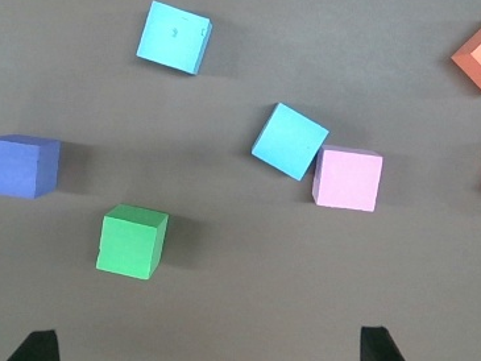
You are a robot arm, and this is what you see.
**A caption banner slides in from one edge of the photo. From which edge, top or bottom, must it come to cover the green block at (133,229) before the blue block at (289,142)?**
bottom

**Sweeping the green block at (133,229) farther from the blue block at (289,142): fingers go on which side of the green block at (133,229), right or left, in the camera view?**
right

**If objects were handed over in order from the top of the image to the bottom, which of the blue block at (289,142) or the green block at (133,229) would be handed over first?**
the blue block

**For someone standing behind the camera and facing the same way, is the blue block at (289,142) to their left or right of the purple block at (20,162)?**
right

